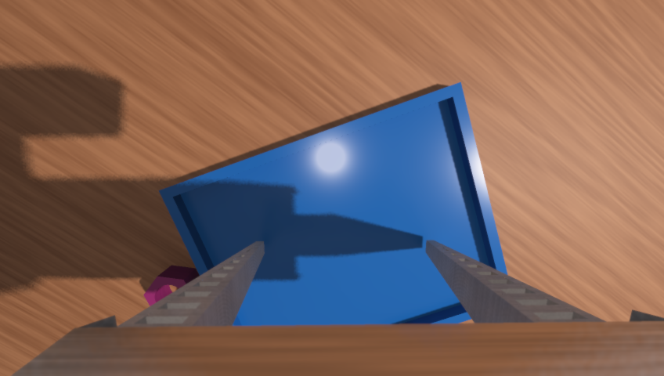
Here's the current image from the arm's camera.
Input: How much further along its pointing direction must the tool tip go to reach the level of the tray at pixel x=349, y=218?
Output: I'd say 0.6 centimetres.
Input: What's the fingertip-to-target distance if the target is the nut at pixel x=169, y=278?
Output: roughly 10.2 centimetres
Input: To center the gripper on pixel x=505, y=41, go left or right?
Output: For pixel x=505, y=41, it's right.
